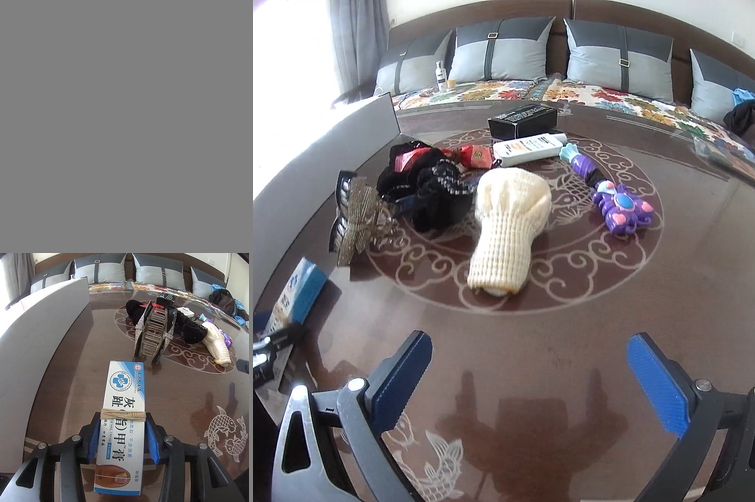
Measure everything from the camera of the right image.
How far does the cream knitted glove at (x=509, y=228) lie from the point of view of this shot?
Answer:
From where the picture was taken, the cream knitted glove at (x=509, y=228) is about 165 mm away.
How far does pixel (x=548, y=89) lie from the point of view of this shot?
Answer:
From where the picture was taken, pixel (x=548, y=89) is about 818 mm away.
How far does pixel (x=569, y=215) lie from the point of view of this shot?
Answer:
From where the picture was taken, pixel (x=569, y=215) is about 219 mm away.
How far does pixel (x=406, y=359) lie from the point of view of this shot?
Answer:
From where the picture was taken, pixel (x=406, y=359) is about 88 mm away.
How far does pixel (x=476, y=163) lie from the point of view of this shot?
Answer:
From where the picture was taken, pixel (x=476, y=163) is about 276 mm away.
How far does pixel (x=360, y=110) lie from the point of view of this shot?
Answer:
From where the picture was taken, pixel (x=360, y=110) is about 307 mm away.
